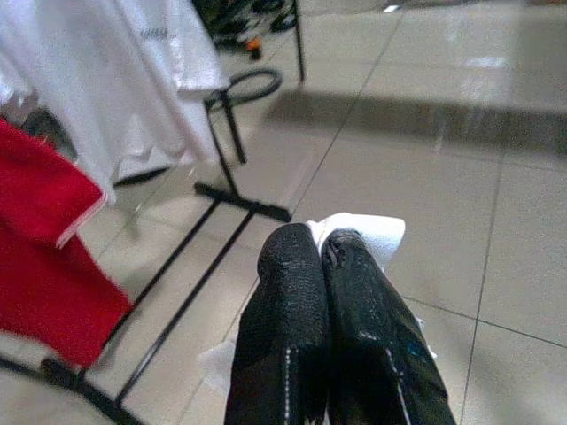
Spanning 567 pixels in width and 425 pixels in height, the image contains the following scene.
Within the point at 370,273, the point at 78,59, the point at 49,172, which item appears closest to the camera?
the point at 370,273

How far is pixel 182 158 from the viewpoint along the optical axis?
0.879 meters

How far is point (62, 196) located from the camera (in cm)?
50.4

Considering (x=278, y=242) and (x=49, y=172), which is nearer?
(x=278, y=242)

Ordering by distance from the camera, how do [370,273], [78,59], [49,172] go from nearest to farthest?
[370,273]
[49,172]
[78,59]

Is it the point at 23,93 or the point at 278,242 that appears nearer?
the point at 278,242

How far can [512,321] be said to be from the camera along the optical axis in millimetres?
800

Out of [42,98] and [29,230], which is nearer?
[29,230]

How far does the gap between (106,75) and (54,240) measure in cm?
35.4

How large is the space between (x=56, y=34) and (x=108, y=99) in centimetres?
13.5

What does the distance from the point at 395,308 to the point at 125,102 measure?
80.3 cm

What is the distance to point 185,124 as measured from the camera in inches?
31.30

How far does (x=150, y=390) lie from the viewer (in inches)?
32.47

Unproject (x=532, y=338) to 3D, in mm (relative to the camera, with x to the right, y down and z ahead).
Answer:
(530, 273, 774)

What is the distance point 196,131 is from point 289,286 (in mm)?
800

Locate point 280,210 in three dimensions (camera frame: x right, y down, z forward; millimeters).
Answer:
(-15, -3, 1073)

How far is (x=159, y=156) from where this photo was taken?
2.805ft

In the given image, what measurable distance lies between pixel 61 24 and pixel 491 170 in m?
1.092

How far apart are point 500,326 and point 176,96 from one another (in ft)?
2.807

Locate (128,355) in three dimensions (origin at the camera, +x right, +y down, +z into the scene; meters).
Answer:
(-0.387, 0.356, 0.894)

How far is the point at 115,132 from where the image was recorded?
779 millimetres

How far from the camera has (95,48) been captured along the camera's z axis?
0.670 m

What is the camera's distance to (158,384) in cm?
82.8
